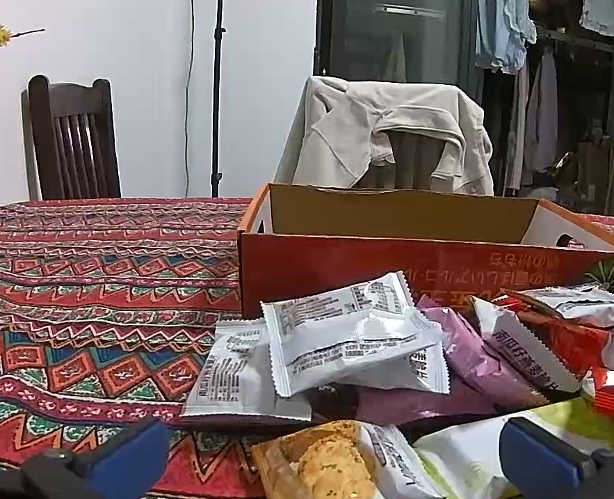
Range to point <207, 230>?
65.6 centimeters.
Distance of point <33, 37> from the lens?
87.6 centimeters.
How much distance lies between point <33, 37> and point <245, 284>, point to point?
84.3 centimeters.
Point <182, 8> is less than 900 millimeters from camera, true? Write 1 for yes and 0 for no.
0
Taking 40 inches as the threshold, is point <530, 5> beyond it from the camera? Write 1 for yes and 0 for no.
1
